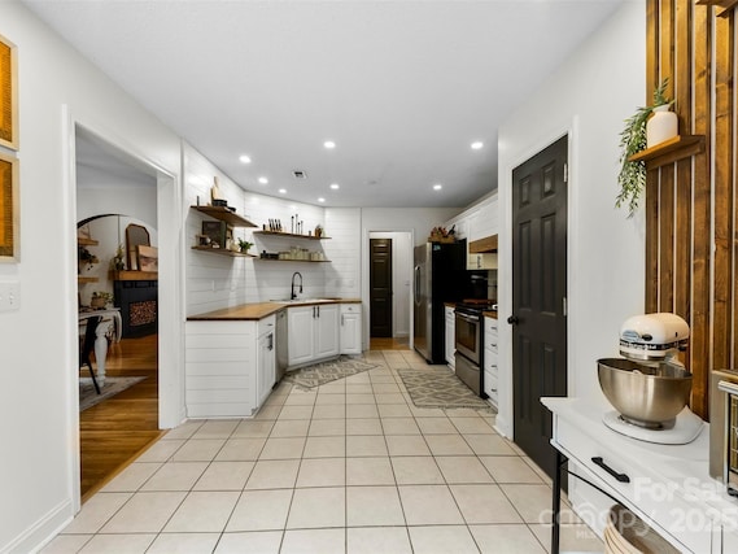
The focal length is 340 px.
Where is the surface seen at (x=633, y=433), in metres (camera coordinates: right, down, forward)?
(0.81, 0.48, 1.08)

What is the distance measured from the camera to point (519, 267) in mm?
2544

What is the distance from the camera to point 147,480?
6.76ft

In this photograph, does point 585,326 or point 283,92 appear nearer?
point 585,326

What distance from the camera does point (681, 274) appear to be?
1360mm

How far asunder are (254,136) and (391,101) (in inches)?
50.2

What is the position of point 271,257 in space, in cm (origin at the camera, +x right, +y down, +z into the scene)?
(-143, -28, 484)

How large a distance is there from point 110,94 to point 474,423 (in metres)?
3.61

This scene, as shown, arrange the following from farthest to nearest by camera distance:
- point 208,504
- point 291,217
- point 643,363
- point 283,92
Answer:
point 291,217, point 283,92, point 208,504, point 643,363

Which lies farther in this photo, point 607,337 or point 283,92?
point 283,92

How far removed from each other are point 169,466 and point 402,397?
217cm

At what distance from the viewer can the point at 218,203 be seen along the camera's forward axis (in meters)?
3.33

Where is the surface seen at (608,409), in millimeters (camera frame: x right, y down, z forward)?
(898, 498, 1325)

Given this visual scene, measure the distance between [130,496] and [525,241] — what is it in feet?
9.80

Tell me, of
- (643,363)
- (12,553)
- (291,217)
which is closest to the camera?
(643,363)

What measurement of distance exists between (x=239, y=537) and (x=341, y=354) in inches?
148

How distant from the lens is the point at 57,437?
1645mm

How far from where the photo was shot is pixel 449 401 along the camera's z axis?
345cm

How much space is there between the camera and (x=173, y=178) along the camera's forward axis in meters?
2.82

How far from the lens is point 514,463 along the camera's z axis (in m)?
2.33

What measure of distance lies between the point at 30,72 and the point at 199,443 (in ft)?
8.16

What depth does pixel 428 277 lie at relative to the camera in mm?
4889
